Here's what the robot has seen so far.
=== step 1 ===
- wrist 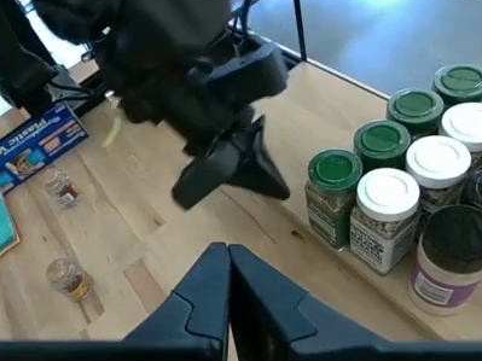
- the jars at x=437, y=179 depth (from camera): 13 inches
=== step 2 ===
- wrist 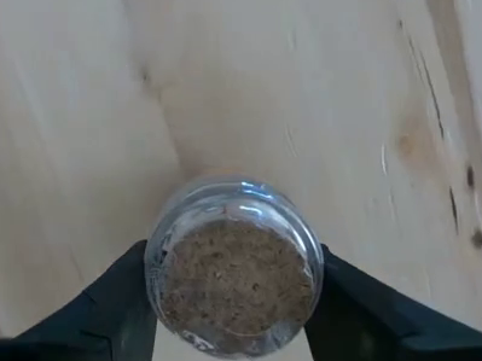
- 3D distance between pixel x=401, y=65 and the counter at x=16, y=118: 5 inches
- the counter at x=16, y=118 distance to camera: 5 inches
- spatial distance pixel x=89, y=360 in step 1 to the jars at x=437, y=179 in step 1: 13 inches
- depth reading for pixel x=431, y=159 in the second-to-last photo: 13 inches
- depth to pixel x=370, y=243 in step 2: 5 inches
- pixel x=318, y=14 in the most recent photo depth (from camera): 5 inches
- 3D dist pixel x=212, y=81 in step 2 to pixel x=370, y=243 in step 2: 3 inches
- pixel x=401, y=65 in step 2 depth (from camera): 5 inches
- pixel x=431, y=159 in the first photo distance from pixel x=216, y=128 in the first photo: 7 inches
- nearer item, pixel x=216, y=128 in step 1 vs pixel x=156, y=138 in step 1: pixel x=216, y=128 in step 1
